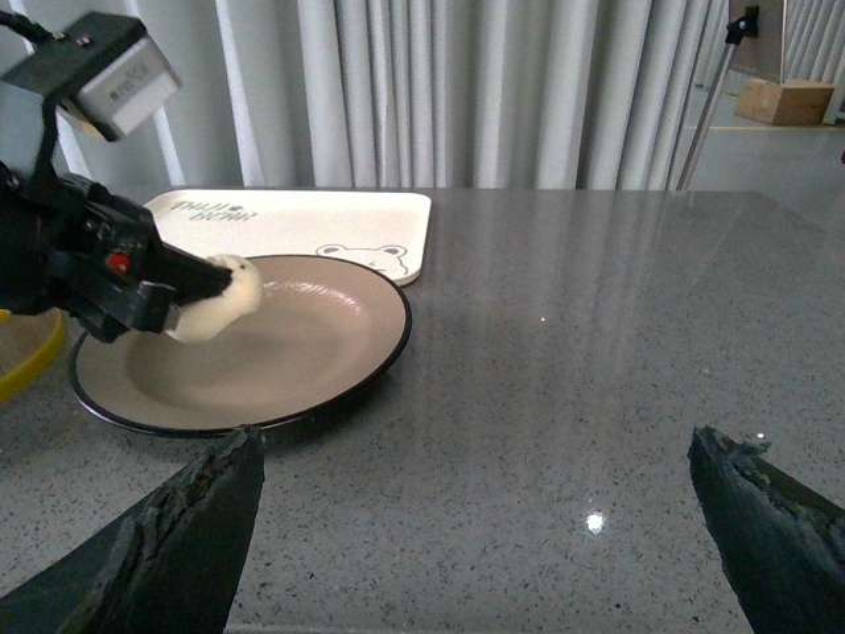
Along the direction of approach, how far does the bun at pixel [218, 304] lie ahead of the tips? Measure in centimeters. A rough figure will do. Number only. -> 22
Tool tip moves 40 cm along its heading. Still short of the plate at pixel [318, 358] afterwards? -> no
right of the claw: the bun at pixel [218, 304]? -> no
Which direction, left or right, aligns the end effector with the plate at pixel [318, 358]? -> left
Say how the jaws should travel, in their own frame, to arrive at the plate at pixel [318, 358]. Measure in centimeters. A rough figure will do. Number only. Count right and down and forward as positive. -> (-8, 14, 24)
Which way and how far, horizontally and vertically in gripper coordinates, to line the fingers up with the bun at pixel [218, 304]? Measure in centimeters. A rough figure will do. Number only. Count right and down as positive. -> (-14, 9)
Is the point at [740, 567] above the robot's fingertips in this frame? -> no
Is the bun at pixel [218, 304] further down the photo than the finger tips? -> no
